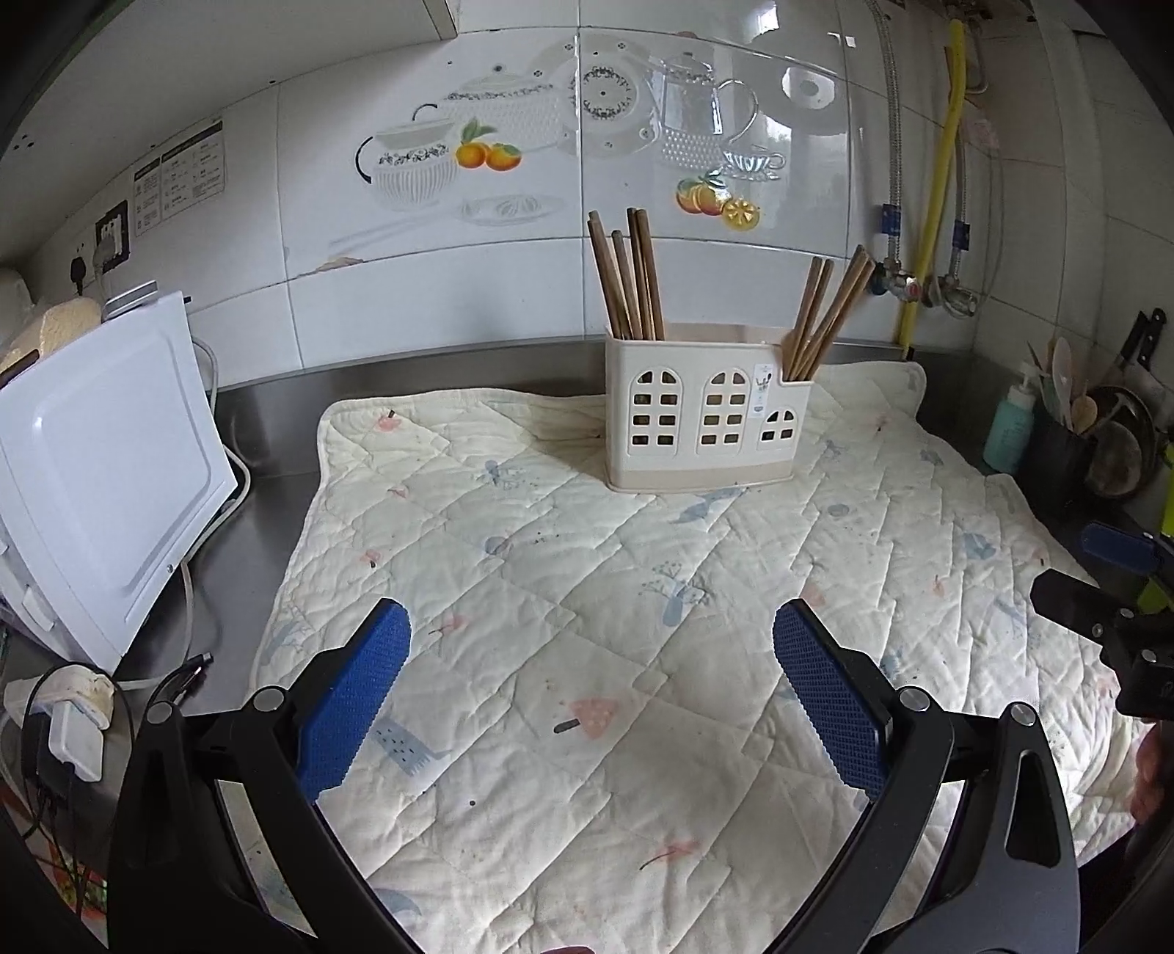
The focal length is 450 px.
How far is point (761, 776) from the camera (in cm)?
18.6
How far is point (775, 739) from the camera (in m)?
0.20
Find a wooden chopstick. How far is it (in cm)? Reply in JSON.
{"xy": [617, 236], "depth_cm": 27.9}
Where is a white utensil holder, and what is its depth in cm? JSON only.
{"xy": [703, 415], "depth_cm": 38.0}
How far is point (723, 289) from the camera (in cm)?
46.7
